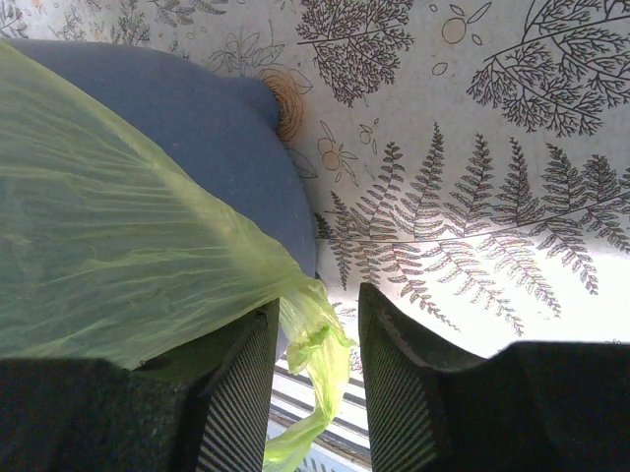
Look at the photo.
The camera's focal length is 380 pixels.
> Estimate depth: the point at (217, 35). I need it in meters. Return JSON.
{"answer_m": 0.212}
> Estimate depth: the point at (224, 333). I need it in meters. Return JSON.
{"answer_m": 0.093}
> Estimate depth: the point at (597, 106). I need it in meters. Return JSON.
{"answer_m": 0.126}
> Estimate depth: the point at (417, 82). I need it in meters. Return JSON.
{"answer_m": 0.157}
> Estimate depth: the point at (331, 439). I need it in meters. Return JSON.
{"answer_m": 0.302}
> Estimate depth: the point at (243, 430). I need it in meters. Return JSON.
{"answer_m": 0.080}
